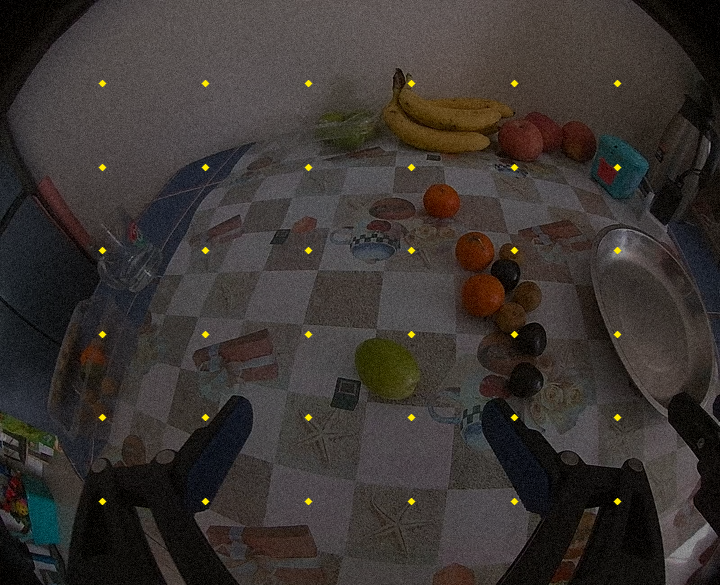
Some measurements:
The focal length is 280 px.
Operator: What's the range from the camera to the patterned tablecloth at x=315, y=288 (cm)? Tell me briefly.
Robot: Approximately 25.9 cm.
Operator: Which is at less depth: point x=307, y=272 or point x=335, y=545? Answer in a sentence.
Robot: That would be point x=335, y=545.
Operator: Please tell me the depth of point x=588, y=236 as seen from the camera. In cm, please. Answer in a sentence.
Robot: Its depth is about 24.1 cm.
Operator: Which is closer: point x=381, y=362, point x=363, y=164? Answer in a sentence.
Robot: It looks like point x=381, y=362 is nearer.
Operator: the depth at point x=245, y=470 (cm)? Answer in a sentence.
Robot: Its depth is about 18.4 cm.
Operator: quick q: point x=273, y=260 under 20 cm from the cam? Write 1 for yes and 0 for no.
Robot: 0
